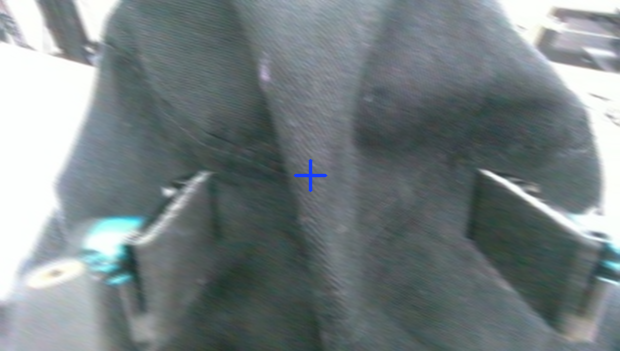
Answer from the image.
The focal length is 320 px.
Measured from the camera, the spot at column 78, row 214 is ten centimetres away.
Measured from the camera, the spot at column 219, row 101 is nine centimetres away.
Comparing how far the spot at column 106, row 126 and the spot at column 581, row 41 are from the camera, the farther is the spot at column 581, row 41.
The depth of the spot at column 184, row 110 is nine centimetres.
